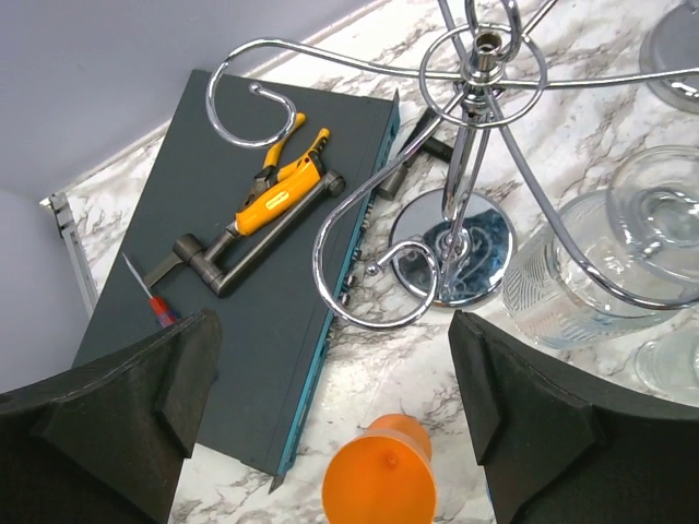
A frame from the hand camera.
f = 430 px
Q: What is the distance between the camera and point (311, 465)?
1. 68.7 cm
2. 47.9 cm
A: 2. 47.9 cm
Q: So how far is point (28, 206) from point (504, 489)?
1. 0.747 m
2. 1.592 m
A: 1. 0.747 m
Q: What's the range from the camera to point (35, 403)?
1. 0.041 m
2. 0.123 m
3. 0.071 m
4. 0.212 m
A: 3. 0.071 m
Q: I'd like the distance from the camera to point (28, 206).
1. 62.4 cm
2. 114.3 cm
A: 1. 62.4 cm
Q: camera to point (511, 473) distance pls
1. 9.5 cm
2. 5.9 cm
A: 1. 9.5 cm
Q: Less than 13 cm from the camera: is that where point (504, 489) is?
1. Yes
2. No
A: 1. Yes
